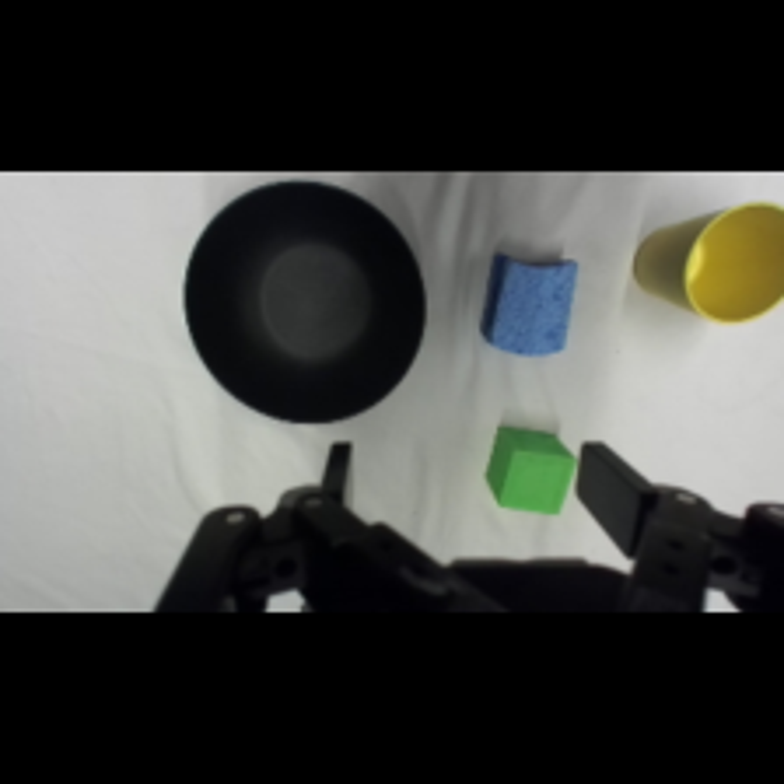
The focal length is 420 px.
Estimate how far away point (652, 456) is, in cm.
41.3
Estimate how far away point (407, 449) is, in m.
0.410
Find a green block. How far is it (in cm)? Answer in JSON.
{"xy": [530, 470], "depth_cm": 36.4}
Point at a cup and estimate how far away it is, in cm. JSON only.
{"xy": [722, 264], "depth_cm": 33.6}
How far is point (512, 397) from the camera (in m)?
0.394
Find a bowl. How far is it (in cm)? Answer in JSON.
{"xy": [306, 302], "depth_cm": 36.4}
